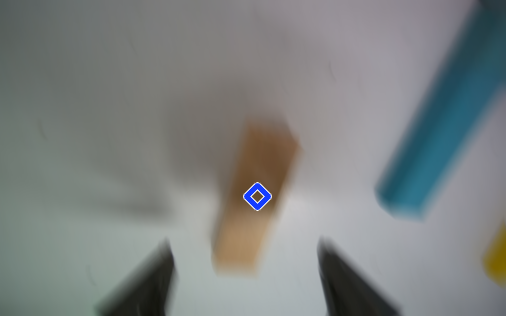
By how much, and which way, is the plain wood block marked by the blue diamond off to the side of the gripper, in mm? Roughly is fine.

right 4

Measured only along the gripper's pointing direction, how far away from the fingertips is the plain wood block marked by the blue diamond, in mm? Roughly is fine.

18

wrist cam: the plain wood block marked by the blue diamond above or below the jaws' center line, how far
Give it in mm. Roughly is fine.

up 23

